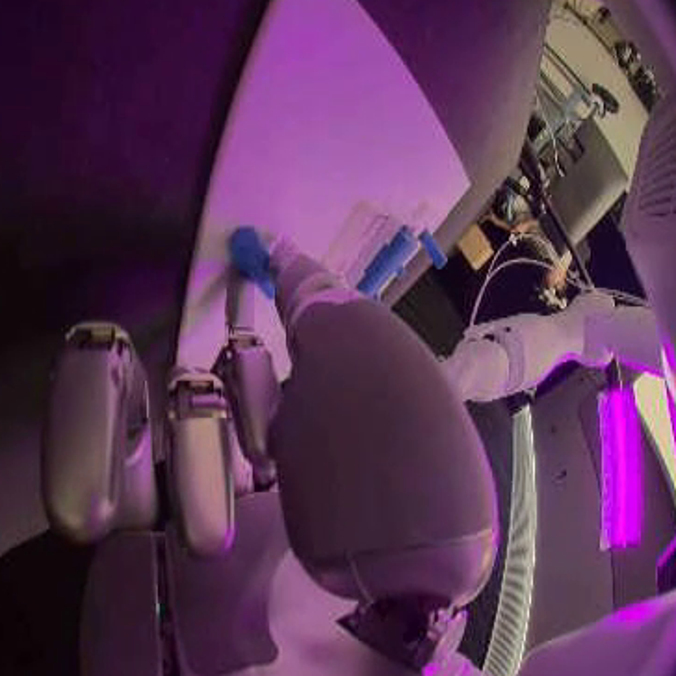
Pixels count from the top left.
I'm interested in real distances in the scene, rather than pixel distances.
distance from the spot at (296, 104) to the spot at (181, 169) is roughly 4.4 centimeters
The spot at (182, 351) and the spot at (476, 134) are 30.3 centimeters apart.
Between the spot at (476, 134) and the spot at (175, 195), the more distant from the lens is the spot at (476, 134).
